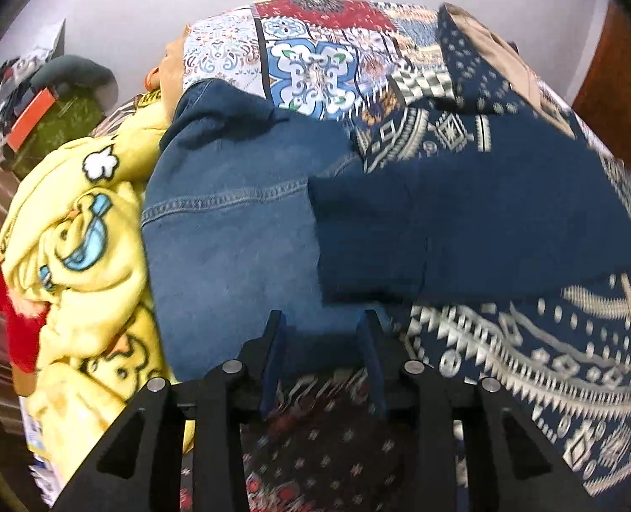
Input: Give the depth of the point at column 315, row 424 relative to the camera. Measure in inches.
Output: Its depth is about 5.3in.
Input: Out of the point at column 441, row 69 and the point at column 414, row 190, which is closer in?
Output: That would be the point at column 414, row 190.
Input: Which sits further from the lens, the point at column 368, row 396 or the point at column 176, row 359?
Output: The point at column 176, row 359, it's more distant.
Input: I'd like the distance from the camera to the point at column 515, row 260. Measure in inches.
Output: Close to 5.1in.
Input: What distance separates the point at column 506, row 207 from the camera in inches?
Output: Somewhere near 5.6in.
